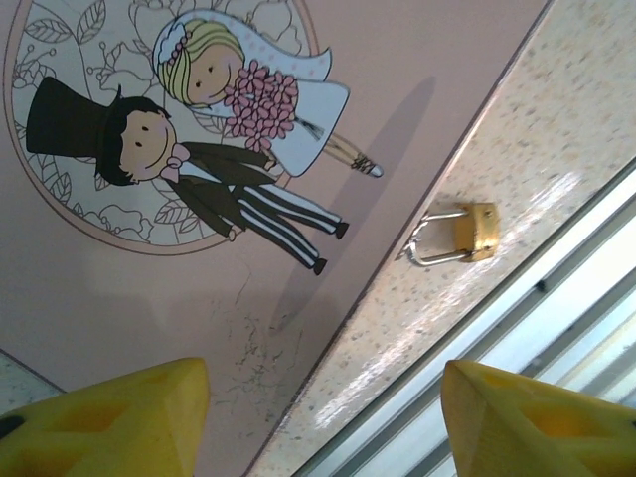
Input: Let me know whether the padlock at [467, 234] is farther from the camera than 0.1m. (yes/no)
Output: yes
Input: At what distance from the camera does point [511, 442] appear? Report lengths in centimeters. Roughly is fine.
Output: Point [511, 442] sits about 6cm away.
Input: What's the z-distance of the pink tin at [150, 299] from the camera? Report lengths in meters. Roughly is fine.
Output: Estimated at 0.14m.
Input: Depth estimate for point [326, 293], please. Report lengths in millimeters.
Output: I'd estimate 136mm.
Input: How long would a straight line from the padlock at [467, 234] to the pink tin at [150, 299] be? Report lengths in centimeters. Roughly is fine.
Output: I get 15cm.
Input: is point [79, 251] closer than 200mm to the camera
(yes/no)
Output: yes
